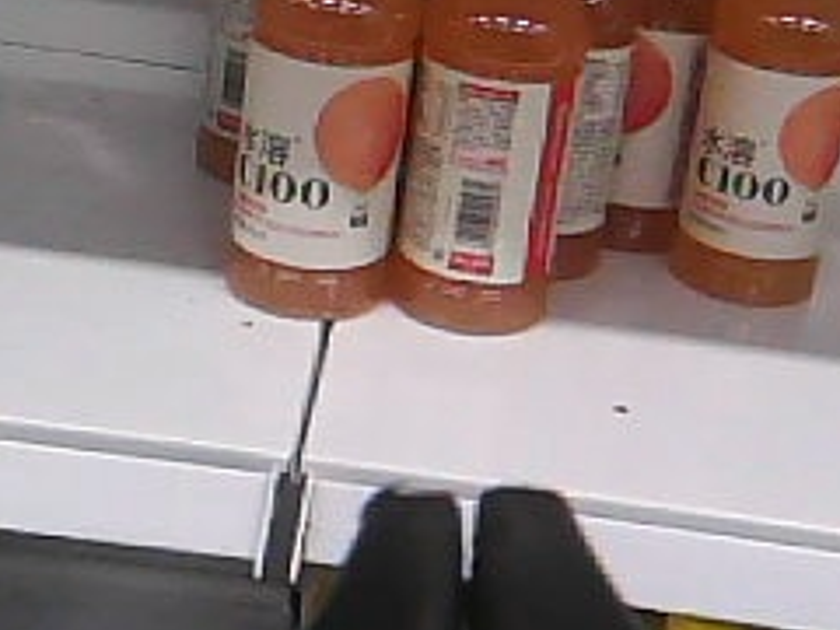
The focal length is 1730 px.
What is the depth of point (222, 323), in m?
0.656
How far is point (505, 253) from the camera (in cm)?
66.4
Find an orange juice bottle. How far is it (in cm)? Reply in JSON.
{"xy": [509, 43], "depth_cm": 63.7}
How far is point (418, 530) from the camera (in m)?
0.109
